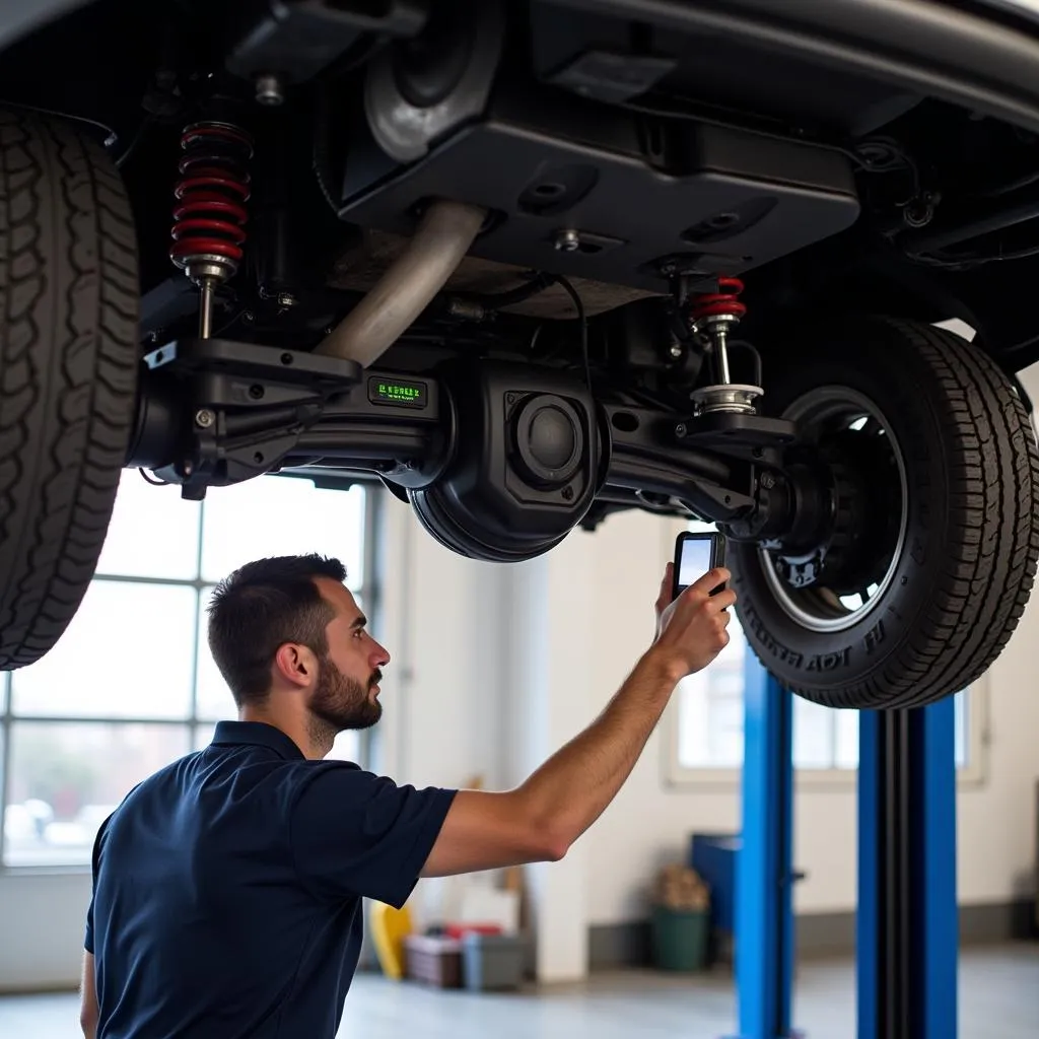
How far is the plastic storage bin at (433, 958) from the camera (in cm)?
667.6
